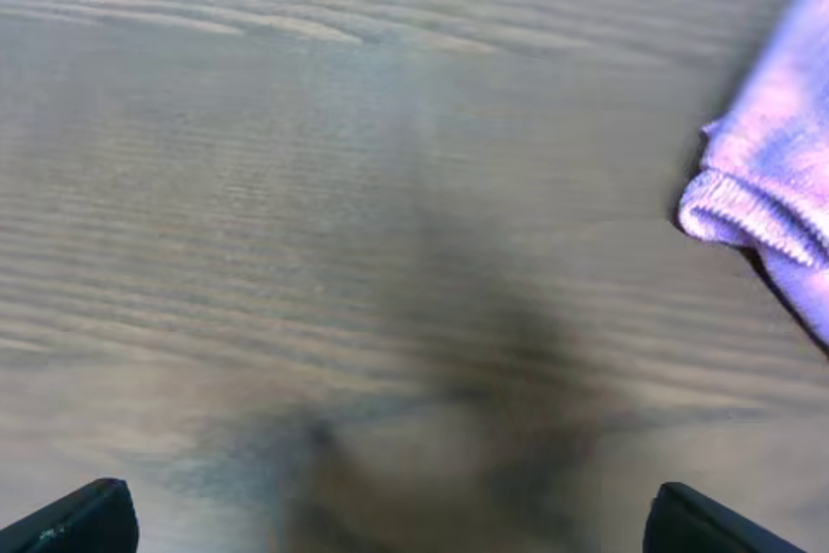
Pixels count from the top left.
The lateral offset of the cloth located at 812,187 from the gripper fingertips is 15.8 cm to the right.
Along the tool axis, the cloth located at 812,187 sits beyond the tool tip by 13.4 cm.
